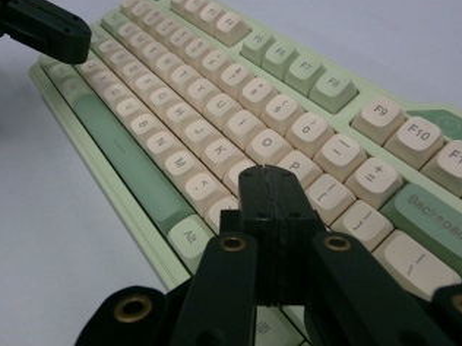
Measured across, the green space bar comes to 0.02 meters.
Of the pair the keyboard and the green space bar, the one farther out is the keyboard.
